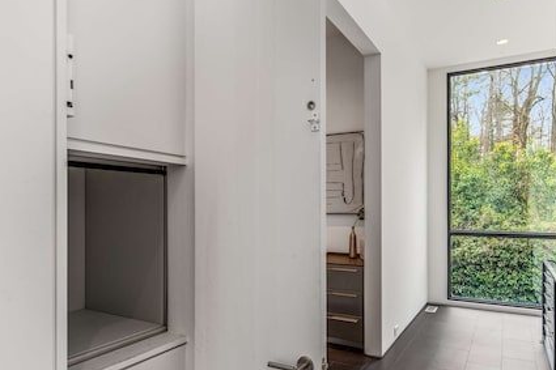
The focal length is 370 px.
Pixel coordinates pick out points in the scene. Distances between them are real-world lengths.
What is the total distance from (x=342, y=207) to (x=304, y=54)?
320cm

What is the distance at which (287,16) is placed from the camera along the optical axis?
1.25 metres

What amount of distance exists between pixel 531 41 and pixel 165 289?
4.98 meters

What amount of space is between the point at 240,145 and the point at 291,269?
0.47 meters

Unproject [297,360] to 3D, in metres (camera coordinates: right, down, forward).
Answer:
(0.07, 0.59, 1.19)

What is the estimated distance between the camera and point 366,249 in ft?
11.5

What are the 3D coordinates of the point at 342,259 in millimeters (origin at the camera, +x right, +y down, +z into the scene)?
(701, 809, 3863)

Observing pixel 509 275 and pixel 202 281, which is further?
pixel 509 275

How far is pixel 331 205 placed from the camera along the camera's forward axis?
14.2ft

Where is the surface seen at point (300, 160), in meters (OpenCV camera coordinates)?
(0.08, -0.08, 1.21)

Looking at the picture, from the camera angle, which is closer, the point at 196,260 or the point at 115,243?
the point at 196,260

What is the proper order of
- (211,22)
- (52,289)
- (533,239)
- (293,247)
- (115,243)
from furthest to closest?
(533,239)
(115,243)
(211,22)
(293,247)
(52,289)

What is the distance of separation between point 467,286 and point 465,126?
2319 mm

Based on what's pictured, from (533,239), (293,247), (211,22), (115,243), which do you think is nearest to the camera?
(293,247)

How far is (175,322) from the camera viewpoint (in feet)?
4.82

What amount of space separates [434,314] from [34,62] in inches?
196

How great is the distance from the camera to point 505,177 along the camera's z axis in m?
4.80

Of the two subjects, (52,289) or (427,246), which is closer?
(52,289)

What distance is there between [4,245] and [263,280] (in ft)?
2.28

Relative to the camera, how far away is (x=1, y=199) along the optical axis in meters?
0.93

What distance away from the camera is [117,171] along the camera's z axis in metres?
1.68

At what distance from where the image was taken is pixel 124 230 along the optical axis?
5.53ft

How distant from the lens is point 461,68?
5.21 metres
